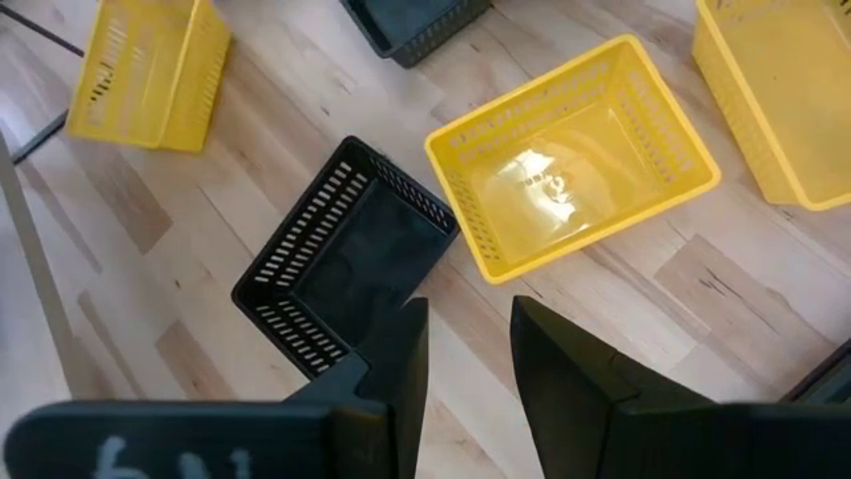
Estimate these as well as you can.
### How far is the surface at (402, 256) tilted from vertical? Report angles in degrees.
About 89°

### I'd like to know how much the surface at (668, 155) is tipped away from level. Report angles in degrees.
About 81°

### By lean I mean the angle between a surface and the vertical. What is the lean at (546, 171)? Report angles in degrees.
About 90°

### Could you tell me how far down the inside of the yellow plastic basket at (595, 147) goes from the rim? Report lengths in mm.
About 56 mm

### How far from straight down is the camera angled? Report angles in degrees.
About 17°

